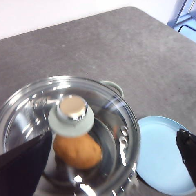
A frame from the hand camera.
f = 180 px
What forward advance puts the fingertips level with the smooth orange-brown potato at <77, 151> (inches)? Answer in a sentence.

The forward distance from the fingertips along the gripper's axis to the smooth orange-brown potato at <77, 151> is 6.3 in.

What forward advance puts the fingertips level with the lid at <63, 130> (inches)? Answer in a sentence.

The forward distance from the fingertips along the gripper's axis to the lid at <63, 130> is 5.1 in.

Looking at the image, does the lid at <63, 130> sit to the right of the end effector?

No

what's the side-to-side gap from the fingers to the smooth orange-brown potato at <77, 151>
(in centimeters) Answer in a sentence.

The horizontal offset in the image from the tool tip to the smooth orange-brown potato at <77, 151> is 6.6 cm to the left.

